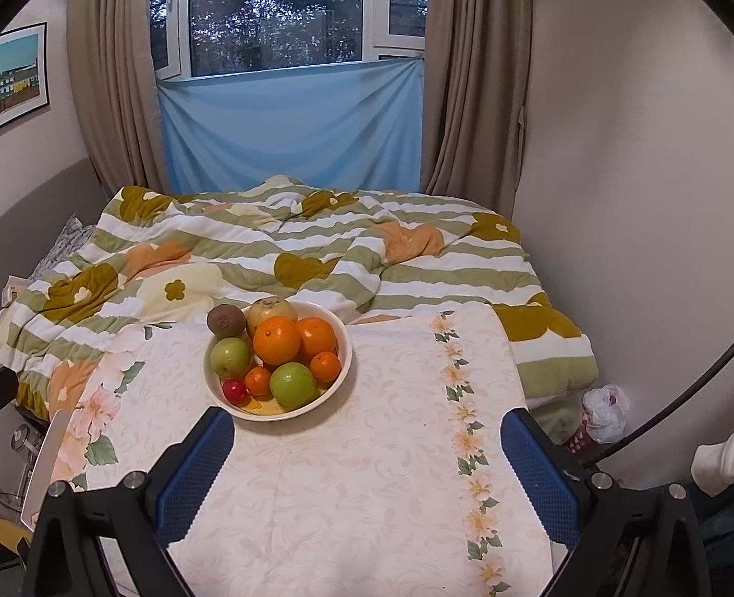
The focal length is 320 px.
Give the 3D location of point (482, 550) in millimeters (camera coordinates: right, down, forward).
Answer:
(117, 248, 230)

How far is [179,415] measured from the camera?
0.34 metres

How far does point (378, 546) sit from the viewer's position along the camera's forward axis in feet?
0.79

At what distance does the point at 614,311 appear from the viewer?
0.68 metres

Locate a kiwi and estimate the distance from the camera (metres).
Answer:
[227,319], 0.372 metres

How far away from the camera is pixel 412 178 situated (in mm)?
1557

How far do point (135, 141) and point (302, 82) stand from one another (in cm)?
85.2

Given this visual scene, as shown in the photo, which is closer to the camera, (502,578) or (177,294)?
(502,578)

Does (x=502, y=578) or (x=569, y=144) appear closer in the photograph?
(x=502, y=578)

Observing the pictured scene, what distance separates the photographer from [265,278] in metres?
0.83

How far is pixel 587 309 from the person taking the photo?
812 mm

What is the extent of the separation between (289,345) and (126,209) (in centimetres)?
110.5

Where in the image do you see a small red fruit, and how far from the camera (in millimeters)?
(234, 391), 349 millimeters

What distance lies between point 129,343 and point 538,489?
0.58 meters

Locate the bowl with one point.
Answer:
[277,415]

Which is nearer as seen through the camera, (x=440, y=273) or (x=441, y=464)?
(x=441, y=464)

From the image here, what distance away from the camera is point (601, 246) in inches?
29.02

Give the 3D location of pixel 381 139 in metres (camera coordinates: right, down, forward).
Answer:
(0.070, -0.775, 1.421)

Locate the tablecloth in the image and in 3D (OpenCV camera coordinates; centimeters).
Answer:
[365, 513], at (-0.2, 21.4, 26.9)

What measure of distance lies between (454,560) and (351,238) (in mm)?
903

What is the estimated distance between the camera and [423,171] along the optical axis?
4.699 ft
